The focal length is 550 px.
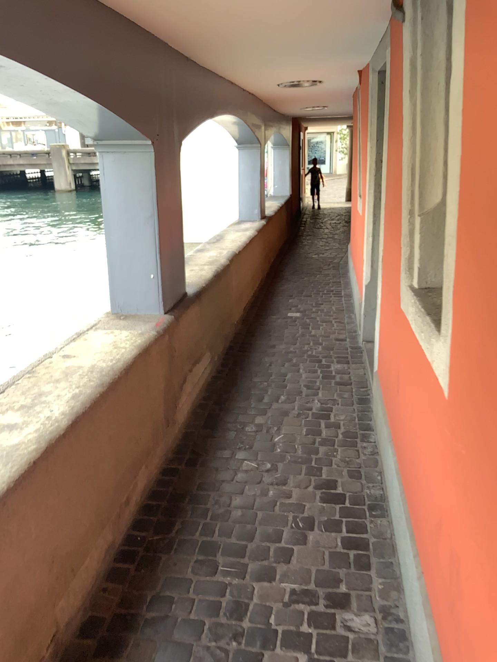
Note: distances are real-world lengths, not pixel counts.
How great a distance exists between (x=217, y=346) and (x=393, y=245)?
5.43ft

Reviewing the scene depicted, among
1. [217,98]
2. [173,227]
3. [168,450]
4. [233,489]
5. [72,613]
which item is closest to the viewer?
[72,613]

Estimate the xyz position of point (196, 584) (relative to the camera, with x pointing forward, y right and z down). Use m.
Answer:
(1.96, -0.18, 0.93)

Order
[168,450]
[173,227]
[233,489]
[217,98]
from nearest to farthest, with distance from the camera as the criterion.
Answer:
[233,489] → [168,450] → [173,227] → [217,98]

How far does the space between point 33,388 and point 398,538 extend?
145 centimetres

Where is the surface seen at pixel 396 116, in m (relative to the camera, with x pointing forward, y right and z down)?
(2.54, 0.68, -0.95)

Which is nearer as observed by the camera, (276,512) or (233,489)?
(276,512)

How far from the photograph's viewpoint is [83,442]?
1.88 metres

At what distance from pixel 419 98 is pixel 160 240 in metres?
1.53

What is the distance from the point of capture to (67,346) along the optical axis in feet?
8.00

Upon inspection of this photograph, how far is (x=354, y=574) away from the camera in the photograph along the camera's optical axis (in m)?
1.98

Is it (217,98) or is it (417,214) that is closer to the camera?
(417,214)

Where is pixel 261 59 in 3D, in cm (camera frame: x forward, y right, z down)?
(332, 8, -159)

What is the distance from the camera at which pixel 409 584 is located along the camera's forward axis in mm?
1766

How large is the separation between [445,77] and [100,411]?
1.58 meters

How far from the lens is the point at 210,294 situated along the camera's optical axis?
3762mm

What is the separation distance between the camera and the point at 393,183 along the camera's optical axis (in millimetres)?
2703

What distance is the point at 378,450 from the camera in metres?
2.68

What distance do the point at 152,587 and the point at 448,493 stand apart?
3.87 ft

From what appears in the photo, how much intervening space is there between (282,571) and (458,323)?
4.31 feet

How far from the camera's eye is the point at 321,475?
257 cm

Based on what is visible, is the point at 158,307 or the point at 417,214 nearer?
the point at 417,214

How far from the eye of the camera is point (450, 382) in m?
1.19
